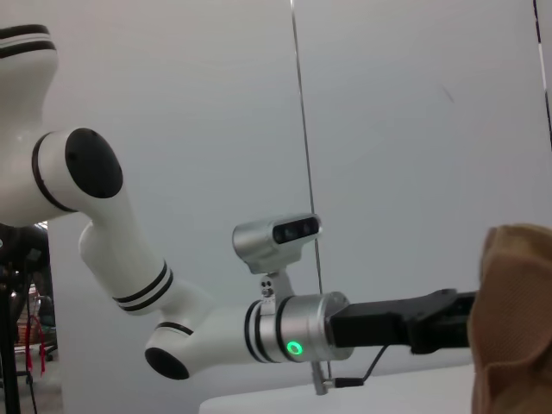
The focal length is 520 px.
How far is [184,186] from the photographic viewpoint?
31.16 inches

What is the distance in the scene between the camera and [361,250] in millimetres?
810

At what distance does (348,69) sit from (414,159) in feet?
0.574

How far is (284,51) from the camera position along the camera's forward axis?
2.660ft

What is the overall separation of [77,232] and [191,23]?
14.08 inches

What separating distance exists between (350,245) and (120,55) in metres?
0.453

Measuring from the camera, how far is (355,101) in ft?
2.684

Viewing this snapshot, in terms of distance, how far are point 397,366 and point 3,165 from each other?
2.043 feet

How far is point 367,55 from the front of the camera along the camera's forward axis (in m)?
0.822

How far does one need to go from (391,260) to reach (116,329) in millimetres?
426

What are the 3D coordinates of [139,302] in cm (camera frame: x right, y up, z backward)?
(-13.4, -8.8, -49.3)

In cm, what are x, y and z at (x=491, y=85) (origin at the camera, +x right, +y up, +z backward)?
(33.2, 19.5, -83.6)

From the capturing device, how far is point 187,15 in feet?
2.627

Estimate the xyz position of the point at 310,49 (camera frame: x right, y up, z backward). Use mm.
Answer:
(45, 247, -815)

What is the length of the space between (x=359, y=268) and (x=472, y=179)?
0.228 m

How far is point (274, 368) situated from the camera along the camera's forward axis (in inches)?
31.08

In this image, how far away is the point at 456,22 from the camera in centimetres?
83.5

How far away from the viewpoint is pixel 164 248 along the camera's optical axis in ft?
2.579
